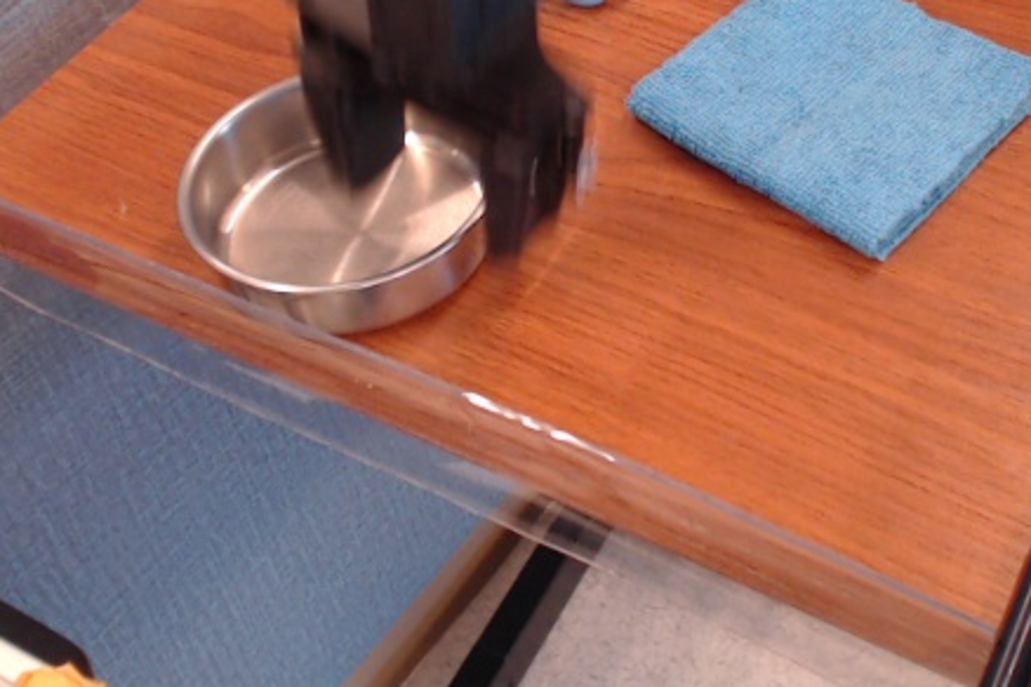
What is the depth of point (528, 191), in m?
0.389
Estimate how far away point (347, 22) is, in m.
0.394
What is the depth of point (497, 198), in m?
0.396
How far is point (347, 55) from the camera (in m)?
0.412
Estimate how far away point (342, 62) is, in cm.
40.9
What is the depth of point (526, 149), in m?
0.383
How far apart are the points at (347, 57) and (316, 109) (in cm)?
2.0
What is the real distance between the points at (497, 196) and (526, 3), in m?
0.055
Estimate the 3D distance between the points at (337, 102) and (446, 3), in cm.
6.5
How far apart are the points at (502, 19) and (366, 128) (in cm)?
6.6
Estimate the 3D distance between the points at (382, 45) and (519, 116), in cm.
4.2
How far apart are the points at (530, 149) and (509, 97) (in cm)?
1.6
